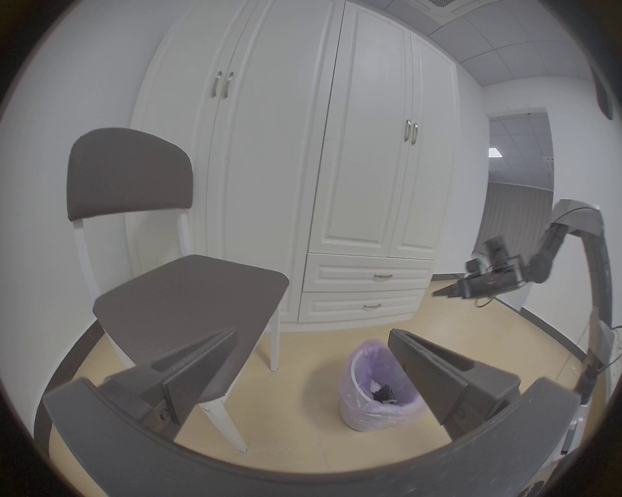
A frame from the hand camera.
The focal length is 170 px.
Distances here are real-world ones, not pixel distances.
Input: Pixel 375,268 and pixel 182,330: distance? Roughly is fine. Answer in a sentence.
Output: The distance of pixel 375,268 from pixel 182,330 is about 30 inches.
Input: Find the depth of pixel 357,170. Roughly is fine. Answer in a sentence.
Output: In camera coordinates, pixel 357,170 has a depth of 24 inches.
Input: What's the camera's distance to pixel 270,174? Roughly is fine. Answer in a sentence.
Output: The z-distance from the camera to pixel 270,174 is 22 inches.
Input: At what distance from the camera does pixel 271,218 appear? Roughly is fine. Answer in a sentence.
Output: Along the camera's viewing axis, pixel 271,218 is 24 inches out.
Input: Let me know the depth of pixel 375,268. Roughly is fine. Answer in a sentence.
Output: From the lens, pixel 375,268 is about 30 inches away.
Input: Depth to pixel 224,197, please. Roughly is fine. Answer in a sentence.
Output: Seen from the camera, pixel 224,197 lies at a depth of 22 inches.
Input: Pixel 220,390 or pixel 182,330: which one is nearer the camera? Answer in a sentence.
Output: Between pixel 182,330 and pixel 220,390, the nearer to the camera turns out to be pixel 220,390.
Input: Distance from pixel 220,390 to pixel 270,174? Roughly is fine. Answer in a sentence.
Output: Taking depth into account, pixel 270,174 and pixel 220,390 are 24 inches apart.
